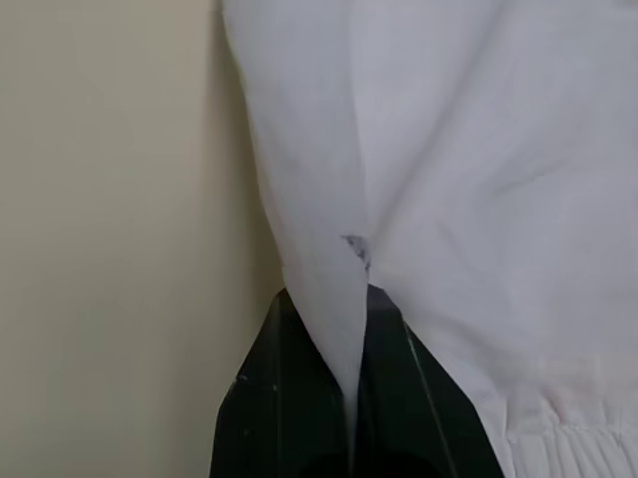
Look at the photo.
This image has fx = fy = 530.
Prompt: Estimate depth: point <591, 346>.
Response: Relative to the camera, point <591, 346> sits at a depth of 9.6 cm.

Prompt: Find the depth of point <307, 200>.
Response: In camera coordinates, point <307, 200> has a depth of 7.9 cm.

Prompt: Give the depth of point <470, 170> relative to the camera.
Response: The camera is separated from point <470, 170> by 10.0 cm.

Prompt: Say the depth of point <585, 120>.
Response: The distance between the lens and point <585, 120> is 11.2 cm.

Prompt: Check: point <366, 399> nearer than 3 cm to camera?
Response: no

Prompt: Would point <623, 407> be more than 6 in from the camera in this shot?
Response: no

